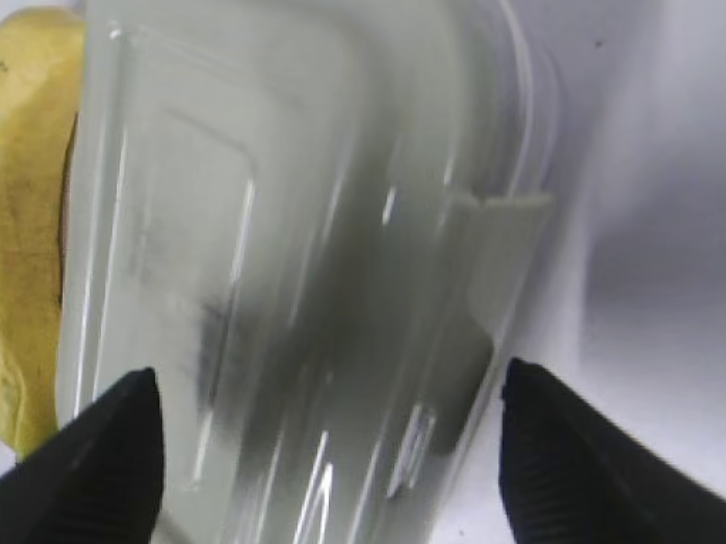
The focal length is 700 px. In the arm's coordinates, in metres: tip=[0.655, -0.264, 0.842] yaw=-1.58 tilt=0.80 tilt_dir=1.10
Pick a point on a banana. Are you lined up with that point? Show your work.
Banana: pixel (17, 101)
Spot straight below the gripper: (330, 413)
Gap right in the image ≈ -0.156 m
Gap up in the image ≈ 0.068 m
Image right, in the arm's axes = (cos(yaw), sin(yaw)) = (cos(-1.58), sin(-1.58)) = (-0.009, -1.000)
Image up, in the arm's axes = (-sin(yaw), cos(yaw)) = (1.000, -0.009)
Move = gap right × image right + gap up × image up = -0.156 × (-0.009, -1.000) + 0.068 × (1.000, -0.009) = (0.069, 0.155) m
Target = tip + move = (0.655, -0.264) + (0.069, 0.155) = (0.724, -0.109) m
Length of the move = √(0.069² + 0.155²) = 0.170 m
Lined up (within 0.02 m)? 0.170 ≥ 0.02, so no
